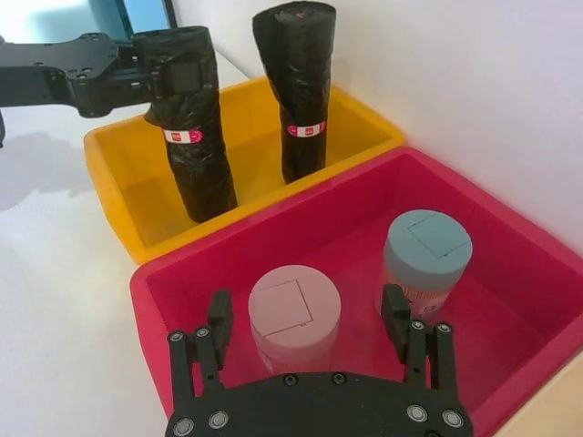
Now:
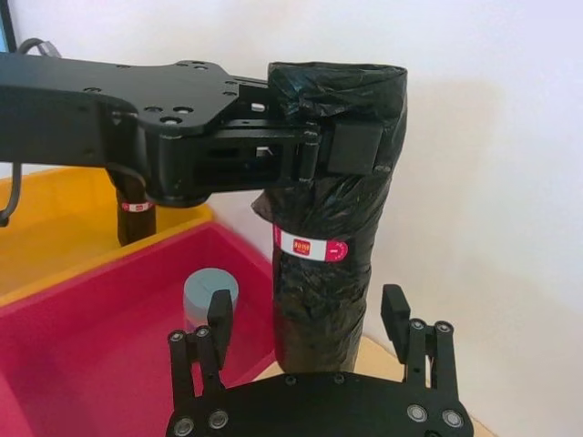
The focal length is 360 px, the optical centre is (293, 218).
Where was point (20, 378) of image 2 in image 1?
hidden
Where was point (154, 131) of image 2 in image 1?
on the gripper
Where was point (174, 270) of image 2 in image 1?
[355, 214]
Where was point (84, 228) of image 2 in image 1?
[243, 164]
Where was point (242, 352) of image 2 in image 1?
[461, 334]
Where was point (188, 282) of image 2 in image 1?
[393, 228]
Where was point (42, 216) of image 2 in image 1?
hidden
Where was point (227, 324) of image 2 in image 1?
on the gripper
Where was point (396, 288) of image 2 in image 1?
moved
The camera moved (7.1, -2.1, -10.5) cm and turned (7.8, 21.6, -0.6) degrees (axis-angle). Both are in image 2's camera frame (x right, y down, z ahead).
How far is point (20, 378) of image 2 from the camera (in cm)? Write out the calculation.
Match in image 1: hidden, so can't triangulate
Estimated depth ≈ 30.4 cm
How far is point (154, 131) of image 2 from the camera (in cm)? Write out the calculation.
Match in image 1: it moves with the camera, so can't triangulate
Estimated depth ≈ 10.6 cm
